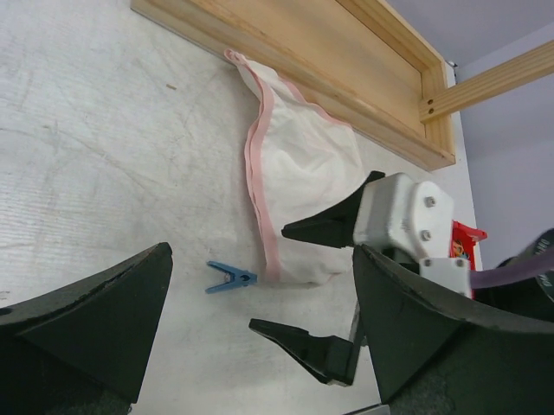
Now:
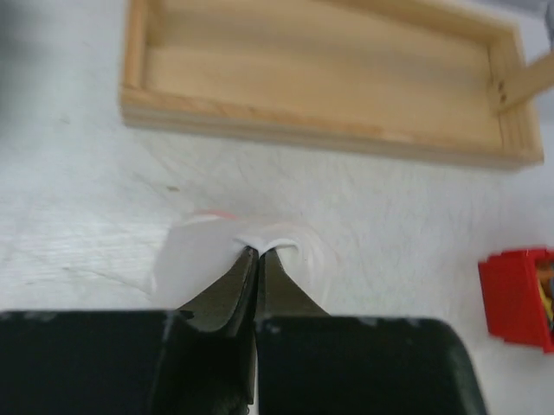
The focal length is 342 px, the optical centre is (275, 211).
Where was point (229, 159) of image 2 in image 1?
[225, 80]
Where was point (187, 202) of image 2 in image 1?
[182, 104]
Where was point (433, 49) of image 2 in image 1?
[387, 56]
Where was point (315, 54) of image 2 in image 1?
[304, 20]
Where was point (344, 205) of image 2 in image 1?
[314, 154]
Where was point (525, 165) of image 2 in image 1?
[443, 163]
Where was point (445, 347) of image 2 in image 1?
on the gripper
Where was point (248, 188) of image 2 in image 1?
[239, 112]
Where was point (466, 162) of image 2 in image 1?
[404, 149]
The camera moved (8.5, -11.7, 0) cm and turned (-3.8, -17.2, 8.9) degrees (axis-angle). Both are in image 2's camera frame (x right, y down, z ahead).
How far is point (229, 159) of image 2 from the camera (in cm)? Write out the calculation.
Match in image 1: (225, 80)
Lens distortion: small
Corrected for the turn = (225, 80) rotated by (3.8, 17.2, -8.9) degrees = (306, 56)
Disparity in y = 56 − 159 = -103 px
Pixels from centre = 56 − 211 = -155 px
Depth = (focal length × move down − pixels from centre × move ahead) / disparity = (342 × (-11.7) − (-155) × 0) / (-103) = (-4001.4 − 0) / (-103) = -4001.4 / (-103) = 38.8 cm
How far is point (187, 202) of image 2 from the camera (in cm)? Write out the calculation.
Match in image 1: (182, 104)
Lens distortion: small
Corrected for the turn = (182, 104) rotated by (3.8, 17.2, -8.9) degrees = (269, 91)
Disparity in y = 91 − 202 = -111 px
Pixels from centre = 91 − 211 = -120 px
Depth = (focal length × move down − pixels from centre × move ahead) / disparity = (342 × (-11.7) − (-120) × 0) / (-111) = (-4001.4 − 0) / (-111) = -4001.4 / (-111) = 36.0 cm
